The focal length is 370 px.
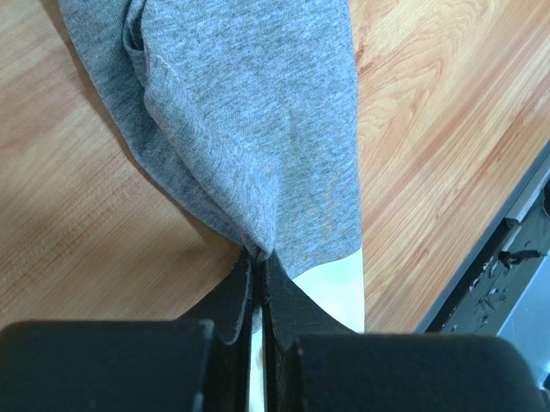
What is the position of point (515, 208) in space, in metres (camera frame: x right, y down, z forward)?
(0.213, 0.002, 0.336)

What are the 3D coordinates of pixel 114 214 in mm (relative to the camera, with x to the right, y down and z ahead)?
(-50, 3, 114)

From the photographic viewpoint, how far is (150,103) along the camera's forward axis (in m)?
0.105

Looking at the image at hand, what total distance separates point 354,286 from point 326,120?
0.088 m

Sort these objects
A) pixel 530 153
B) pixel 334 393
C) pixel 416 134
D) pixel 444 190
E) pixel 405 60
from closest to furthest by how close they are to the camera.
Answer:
pixel 334 393 < pixel 405 60 < pixel 416 134 < pixel 444 190 < pixel 530 153

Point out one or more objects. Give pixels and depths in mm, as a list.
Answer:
- cloth (259, 111): 125 mm

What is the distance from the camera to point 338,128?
0.476 feet

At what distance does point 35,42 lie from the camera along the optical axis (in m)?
0.089

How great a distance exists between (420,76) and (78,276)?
18.2 centimetres

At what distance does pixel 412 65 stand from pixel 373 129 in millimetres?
39

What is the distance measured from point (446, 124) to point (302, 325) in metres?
0.190

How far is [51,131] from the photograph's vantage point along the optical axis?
9.7 cm

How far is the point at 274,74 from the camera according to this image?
12.4 centimetres

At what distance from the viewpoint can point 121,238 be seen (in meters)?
0.117

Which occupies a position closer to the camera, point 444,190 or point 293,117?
point 293,117

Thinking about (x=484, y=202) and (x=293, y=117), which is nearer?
(x=293, y=117)

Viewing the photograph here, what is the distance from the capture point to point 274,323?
0.077 m

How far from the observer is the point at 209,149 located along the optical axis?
4.49 inches
